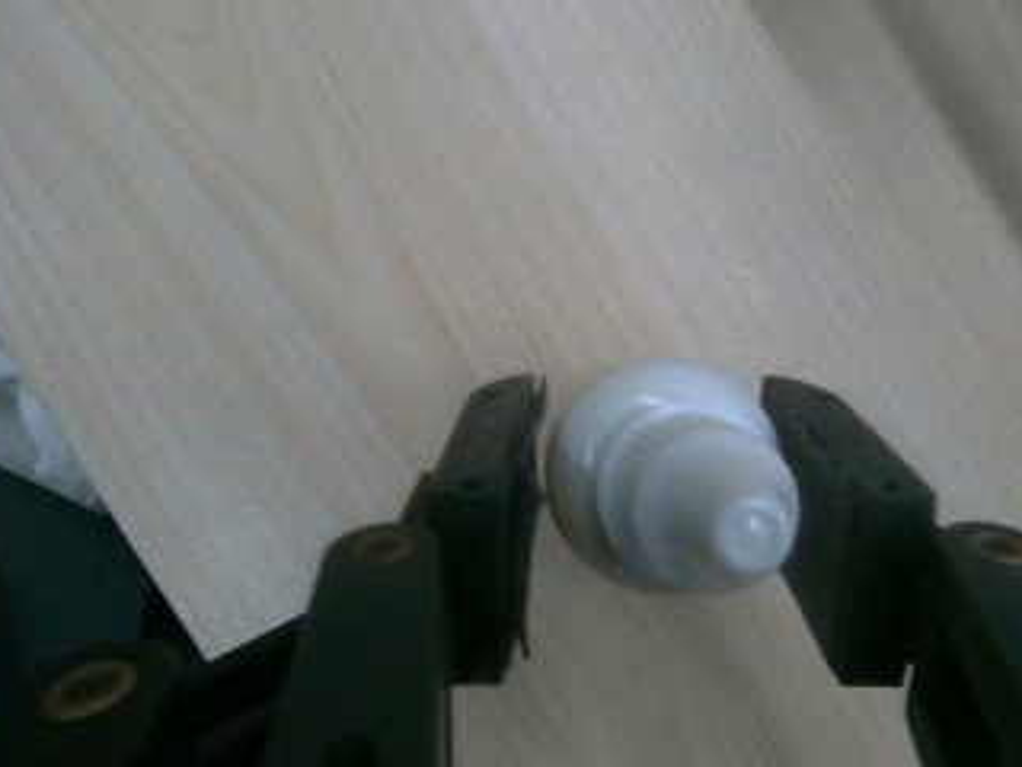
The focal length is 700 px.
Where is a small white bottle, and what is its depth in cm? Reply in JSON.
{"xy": [672, 487], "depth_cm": 7.4}
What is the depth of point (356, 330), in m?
0.133
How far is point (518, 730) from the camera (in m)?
0.136
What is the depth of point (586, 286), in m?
0.136
